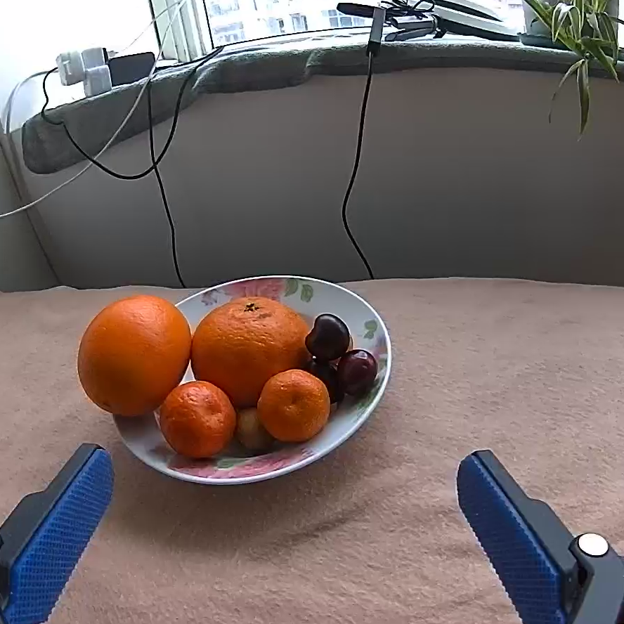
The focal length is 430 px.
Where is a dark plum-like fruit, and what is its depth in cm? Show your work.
Location: (332, 379)
Endpoints: (312, 358), (342, 397)
Size in the image = √((342 - 312)² + (397 - 358)²) = 49 px
Real size ≈ 2.8 cm
Depth = focal length · real size / size in the image = 430 · 2.8 / 49 = 24.6 cm
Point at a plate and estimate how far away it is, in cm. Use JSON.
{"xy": [313, 296], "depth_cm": 31.6}
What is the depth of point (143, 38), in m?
0.918
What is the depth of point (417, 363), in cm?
28.1
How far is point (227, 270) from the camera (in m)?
0.550
